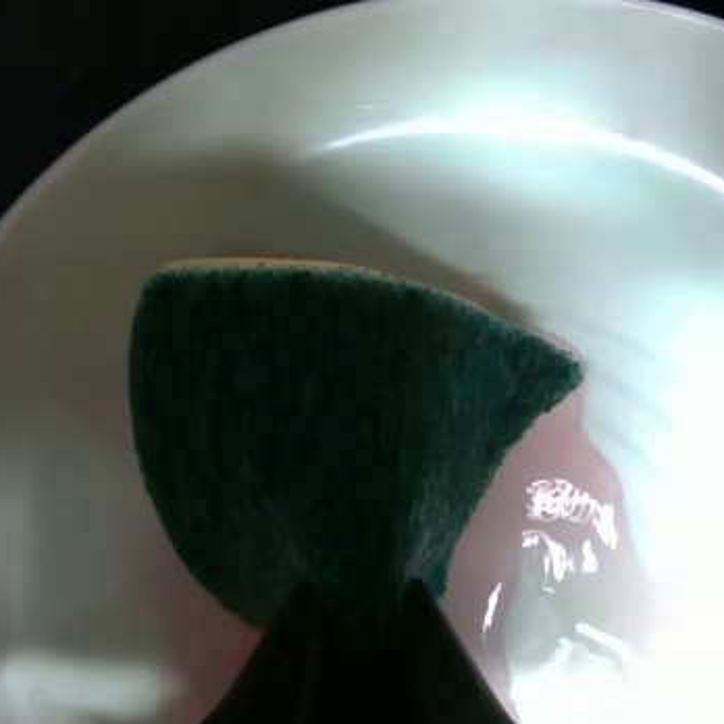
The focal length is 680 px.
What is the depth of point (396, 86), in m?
0.100
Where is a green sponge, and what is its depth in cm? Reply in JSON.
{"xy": [340, 396], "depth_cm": 8.2}
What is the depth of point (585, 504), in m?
0.106
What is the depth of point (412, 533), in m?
0.081
